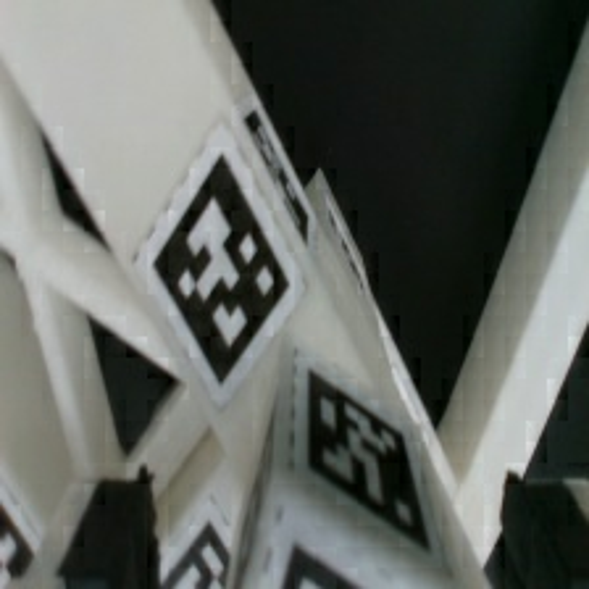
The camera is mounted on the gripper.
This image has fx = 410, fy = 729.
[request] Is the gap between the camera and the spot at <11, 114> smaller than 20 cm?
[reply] yes
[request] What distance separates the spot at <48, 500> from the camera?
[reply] 11.8 cm
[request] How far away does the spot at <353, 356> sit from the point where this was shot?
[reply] 9.2 cm
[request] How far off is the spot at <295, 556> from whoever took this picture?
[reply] 6.1 cm
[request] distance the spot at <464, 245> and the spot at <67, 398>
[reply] 15.8 cm
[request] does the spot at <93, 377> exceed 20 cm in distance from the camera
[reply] no
